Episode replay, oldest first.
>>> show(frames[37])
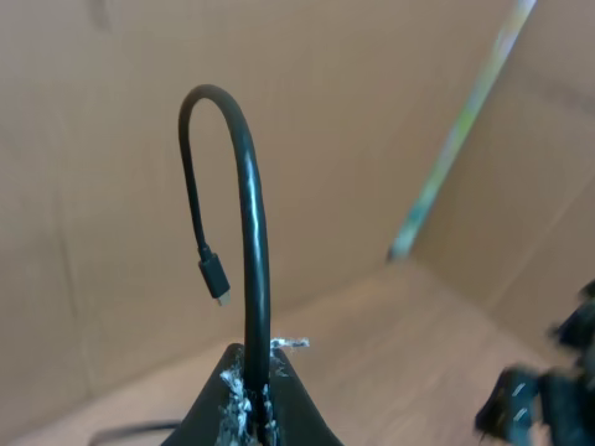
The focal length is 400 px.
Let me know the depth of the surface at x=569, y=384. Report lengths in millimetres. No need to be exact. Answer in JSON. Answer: {"answer_mm": 352}
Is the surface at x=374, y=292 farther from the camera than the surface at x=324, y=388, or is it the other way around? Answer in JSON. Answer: {"answer": "surface at x=374, y=292"}
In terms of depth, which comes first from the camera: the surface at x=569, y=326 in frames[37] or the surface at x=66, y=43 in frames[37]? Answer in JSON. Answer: {"answer": "surface at x=66, y=43 in frames[37]"}
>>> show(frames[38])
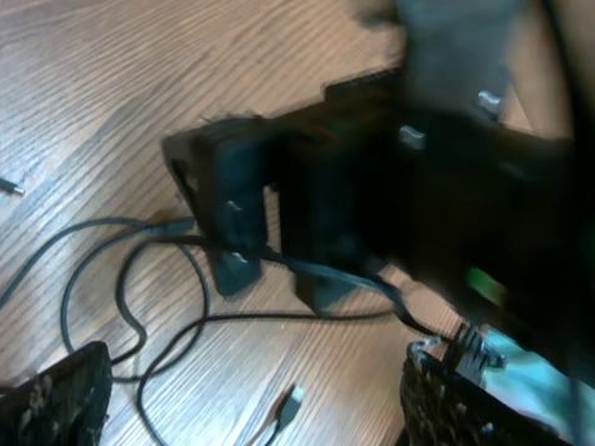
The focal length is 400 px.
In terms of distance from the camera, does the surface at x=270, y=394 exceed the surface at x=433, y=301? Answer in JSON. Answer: {"answer": false}
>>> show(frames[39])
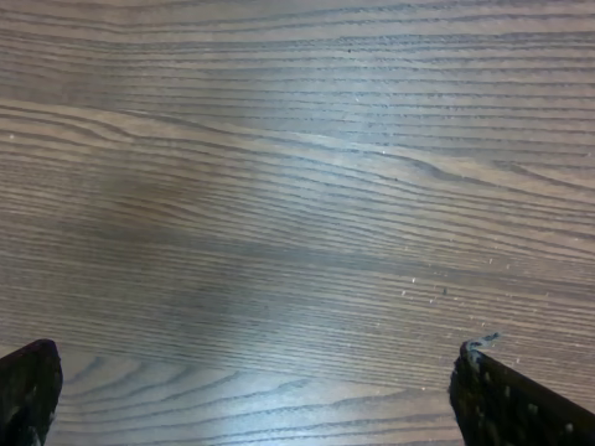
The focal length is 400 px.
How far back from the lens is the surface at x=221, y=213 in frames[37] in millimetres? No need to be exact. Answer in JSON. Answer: {"answer_mm": 517}
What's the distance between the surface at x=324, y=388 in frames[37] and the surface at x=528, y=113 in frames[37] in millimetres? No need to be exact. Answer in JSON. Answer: {"answer_mm": 582}
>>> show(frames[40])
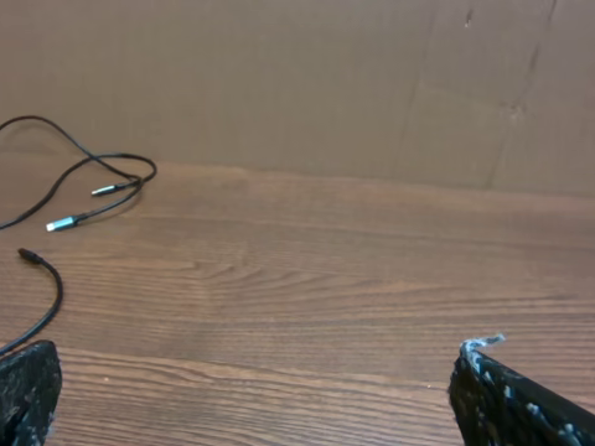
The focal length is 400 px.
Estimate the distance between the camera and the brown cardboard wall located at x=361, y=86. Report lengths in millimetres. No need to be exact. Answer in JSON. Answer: {"answer_mm": 567}
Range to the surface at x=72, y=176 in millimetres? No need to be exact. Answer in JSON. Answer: {"answer_mm": 536}
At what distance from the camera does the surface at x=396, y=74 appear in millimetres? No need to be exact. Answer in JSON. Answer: {"answer_mm": 561}
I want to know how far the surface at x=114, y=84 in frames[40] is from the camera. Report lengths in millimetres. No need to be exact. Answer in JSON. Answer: {"answer_mm": 559}
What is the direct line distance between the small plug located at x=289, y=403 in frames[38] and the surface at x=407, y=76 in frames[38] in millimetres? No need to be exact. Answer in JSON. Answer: {"answer_mm": 374}
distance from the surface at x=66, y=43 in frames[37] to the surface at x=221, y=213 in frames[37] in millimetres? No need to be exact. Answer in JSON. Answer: {"answer_mm": 266}
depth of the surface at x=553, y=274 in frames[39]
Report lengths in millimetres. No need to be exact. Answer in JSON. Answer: {"answer_mm": 288}
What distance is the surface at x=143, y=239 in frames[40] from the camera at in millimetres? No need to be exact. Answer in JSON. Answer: {"answer_mm": 424}
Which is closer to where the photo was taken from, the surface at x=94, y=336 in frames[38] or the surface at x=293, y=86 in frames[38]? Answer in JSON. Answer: {"answer": "surface at x=94, y=336 in frames[38]"}
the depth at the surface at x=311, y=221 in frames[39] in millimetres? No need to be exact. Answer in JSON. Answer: {"answer_mm": 263}
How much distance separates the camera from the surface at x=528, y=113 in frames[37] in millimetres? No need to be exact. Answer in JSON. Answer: {"answer_mm": 724}
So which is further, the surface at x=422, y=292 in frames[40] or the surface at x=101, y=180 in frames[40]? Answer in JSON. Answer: {"answer": "surface at x=101, y=180 in frames[40]"}
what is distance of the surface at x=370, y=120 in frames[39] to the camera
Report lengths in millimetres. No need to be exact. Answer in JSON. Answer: {"answer_mm": 258}
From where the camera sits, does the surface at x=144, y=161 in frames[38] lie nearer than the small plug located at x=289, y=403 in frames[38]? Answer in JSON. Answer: {"answer": true}
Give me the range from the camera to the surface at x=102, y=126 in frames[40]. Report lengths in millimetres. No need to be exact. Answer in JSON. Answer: {"answer_mm": 589}
